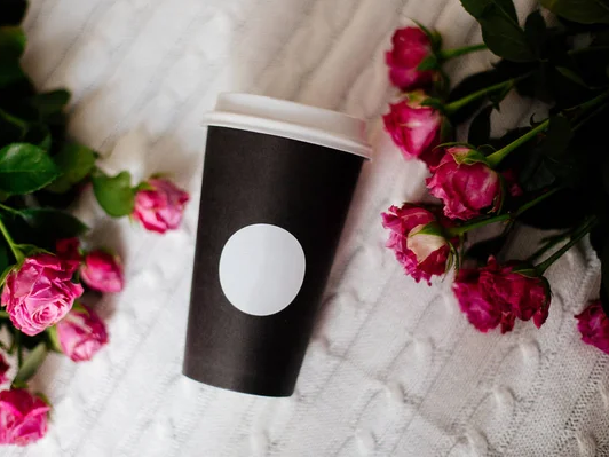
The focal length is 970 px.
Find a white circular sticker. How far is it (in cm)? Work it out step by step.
Location: (261, 269)
Opposite edges: (251, 314), (271, 225)
Span in the image = sqrt((271 - 251)^2 + (314 - 225)^2) = 91 px
True span: about 4.8 cm
Distance from the camera = focal length * true span / span in the image = 970 * 4.8 / 91 = 51.2 cm
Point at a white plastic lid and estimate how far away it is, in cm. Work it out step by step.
Location: (291, 121)
Opposite edges: (215, 107), (365, 136)
Span in the image = sqrt((365 - 215)^2 + (136 - 107)^2) = 153 px
True span: about 7.7 cm
Distance from the camera = focal length * true span / span in the image = 970 * 7.7 / 153 = 48.8 cm
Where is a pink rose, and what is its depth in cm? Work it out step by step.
Location: (501, 296)
Opposite edges: (452, 289), (550, 301)
Span in the image = sqrt((550 - 452)^2 + (301 - 289)^2) = 99 px
True span: about 5.1 cm
Distance from the camera = focal length * true span / span in the image = 970 * 5.1 / 99 = 50.0 cm
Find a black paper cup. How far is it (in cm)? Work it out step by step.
Location: (266, 238)
Opposite edges: (236, 389), (293, 103)
Span in the image = sqrt((293 - 236)^2 + (389 - 103)^2) = 292 px
True span: about 15.2 cm
Distance from the camera = focal length * true span / span in the image = 970 * 15.2 / 292 = 50.5 cm
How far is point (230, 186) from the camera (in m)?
0.504
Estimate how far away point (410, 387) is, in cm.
55.7
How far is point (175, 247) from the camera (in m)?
0.572
